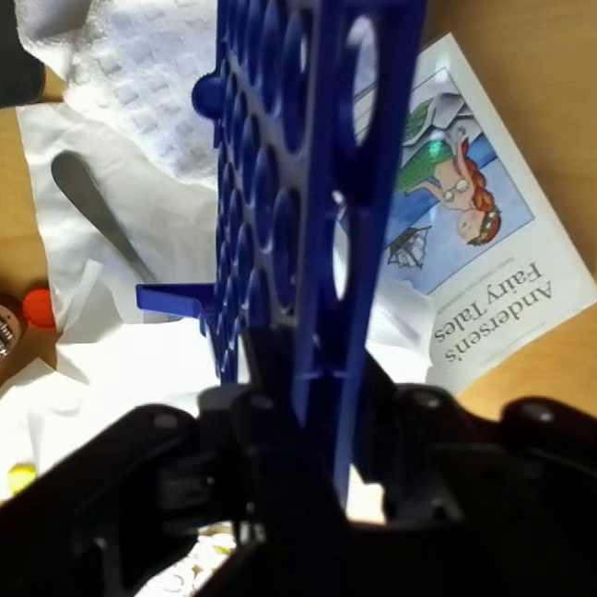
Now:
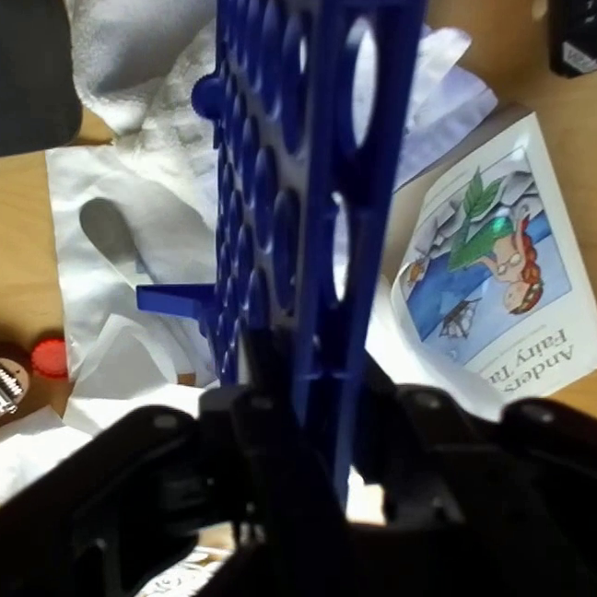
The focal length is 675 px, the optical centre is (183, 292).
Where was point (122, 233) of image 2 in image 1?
[90, 184]
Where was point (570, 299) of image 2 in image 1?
[535, 229]
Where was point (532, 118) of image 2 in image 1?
[449, 39]
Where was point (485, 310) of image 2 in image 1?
[439, 240]
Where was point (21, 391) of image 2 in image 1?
[13, 336]
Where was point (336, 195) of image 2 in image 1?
on the gripper
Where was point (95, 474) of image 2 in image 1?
on the gripper
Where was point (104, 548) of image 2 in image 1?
on the gripper
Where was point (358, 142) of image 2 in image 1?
on the gripper
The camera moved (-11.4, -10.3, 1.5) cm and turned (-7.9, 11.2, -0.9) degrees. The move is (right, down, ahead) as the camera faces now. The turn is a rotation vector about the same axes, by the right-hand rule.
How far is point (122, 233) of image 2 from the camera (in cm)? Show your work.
Match in image 1: (90, 184)
Lens distortion: small
Without the rotation = (90, 184) rotated by (7.9, -11.2, 0.9) degrees = (-53, 75)
Disparity in x = -53 − 122 = -175 px
Pixels from centre = -53 − 183 = -236 px
Depth = (focal length × move right − pixels from centre × move ahead) ÷ disparity = (675 × (-11.4) − (-236) × 1.5) ÷ (-175) = (-7695 − (-354)) ÷ (-175) = -7341 ÷ (-175) = 41.9 cm
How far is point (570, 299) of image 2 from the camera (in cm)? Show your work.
Match in image 1: (535, 229)
Lens distortion: small
Without the rotation = (535, 229) rotated by (7.9, -11.2, 0.9) degrees = (388, 146)
Disparity in x = 388 − 570 = -182 px
Pixels from centre = 388 − 183 = 205 px
Depth = (focal length × move right − pixels from centre × move ahead) ÷ disparity = (675 × (-11.4) − 205 × 1.5) ÷ (-182) = (-7695 − 307.5) ÷ (-182) = -8002.5 ÷ (-182) = 44.0 cm
